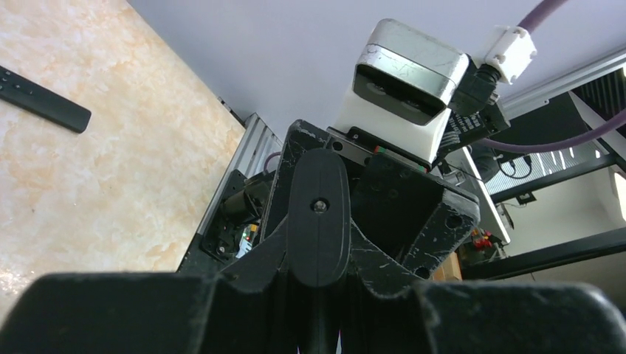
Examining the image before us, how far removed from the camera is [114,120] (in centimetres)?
48.0

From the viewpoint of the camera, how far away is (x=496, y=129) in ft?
0.70

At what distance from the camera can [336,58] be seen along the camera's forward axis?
69.7 centimetres

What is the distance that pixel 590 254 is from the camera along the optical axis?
287.5 cm

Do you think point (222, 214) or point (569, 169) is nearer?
point (222, 214)

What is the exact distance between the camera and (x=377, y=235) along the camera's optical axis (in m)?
0.19

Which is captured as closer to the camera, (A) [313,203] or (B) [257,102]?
(A) [313,203]

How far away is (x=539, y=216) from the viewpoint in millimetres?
3857

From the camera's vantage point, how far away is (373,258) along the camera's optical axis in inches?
3.27

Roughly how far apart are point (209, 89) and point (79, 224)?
1.342 ft

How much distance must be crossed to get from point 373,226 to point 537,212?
460.8cm

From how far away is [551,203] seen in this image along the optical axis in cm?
386.7

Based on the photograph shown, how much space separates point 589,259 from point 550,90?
3128 millimetres

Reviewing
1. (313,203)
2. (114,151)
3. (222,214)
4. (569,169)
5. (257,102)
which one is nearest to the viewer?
(313,203)

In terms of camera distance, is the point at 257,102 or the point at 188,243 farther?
the point at 257,102

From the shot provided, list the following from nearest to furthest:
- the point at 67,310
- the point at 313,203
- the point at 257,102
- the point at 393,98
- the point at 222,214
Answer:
the point at 67,310, the point at 313,203, the point at 393,98, the point at 222,214, the point at 257,102

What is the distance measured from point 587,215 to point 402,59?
455.5 cm

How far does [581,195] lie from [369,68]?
4733mm

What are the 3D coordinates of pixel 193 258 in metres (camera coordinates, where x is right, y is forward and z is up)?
(-0.197, 0.499, -0.128)

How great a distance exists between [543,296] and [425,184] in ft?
0.46

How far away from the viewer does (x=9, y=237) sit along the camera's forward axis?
32.7 centimetres

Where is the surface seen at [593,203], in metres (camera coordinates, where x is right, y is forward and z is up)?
(3.128, 3.577, -0.297)

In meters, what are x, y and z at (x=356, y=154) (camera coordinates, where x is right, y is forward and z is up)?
(0.022, 0.181, 0.013)
